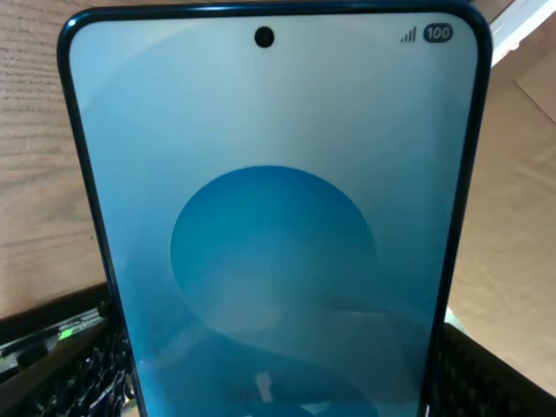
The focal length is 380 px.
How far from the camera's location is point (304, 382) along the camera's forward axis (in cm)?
9.0

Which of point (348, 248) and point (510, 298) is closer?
point (348, 248)

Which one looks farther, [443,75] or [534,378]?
[534,378]

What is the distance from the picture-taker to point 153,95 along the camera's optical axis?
0.216 ft

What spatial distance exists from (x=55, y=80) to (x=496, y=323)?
97.5 centimetres

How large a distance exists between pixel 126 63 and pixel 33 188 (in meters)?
0.166

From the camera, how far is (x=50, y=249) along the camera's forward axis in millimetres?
258

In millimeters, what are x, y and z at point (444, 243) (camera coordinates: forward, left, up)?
(74, -33, -7)

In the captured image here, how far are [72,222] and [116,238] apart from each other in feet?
0.645

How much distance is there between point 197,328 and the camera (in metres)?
0.086

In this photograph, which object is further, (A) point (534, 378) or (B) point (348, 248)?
(A) point (534, 378)

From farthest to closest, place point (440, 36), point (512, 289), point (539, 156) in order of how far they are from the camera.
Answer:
point (512, 289) → point (539, 156) → point (440, 36)

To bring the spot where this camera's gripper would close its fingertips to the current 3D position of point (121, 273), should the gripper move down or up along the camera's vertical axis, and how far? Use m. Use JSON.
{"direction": "up", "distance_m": 0.020}

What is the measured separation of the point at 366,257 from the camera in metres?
0.077

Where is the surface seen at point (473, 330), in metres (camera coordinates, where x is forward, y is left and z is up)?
(0.894, -0.470, -0.294)

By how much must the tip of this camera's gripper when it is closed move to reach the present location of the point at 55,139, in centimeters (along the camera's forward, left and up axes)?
(8.0, 10.4, 6.6)

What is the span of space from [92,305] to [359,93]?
361 millimetres

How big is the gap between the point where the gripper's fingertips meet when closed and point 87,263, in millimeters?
270

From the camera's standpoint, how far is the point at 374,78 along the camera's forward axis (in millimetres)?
64

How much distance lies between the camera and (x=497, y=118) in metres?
0.773

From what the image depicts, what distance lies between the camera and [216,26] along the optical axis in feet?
0.203

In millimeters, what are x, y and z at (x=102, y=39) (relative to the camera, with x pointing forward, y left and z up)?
(62, 29, 28)

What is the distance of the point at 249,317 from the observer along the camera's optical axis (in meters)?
0.084

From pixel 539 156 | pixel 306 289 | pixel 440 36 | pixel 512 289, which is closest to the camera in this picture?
pixel 440 36

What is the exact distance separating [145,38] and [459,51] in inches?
2.04

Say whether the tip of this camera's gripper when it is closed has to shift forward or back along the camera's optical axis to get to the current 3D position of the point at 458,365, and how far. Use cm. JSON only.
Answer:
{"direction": "back", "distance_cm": 1.9}

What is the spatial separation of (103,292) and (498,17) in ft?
1.533
